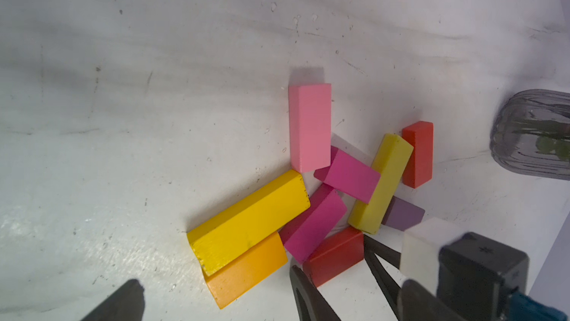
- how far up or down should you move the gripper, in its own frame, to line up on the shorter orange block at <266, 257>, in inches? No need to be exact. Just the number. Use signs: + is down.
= 3
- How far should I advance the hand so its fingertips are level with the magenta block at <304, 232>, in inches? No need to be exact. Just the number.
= 4
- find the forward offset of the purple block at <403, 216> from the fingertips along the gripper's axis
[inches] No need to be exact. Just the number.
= 6
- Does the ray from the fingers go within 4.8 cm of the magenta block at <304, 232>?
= Nope.
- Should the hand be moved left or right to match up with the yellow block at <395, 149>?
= right
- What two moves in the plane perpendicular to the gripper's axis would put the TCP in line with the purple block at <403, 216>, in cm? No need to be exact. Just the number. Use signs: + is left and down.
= [-13, 9]
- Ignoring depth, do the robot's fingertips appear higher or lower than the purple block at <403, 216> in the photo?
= Lower.
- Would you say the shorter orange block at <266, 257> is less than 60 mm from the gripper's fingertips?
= Nope.
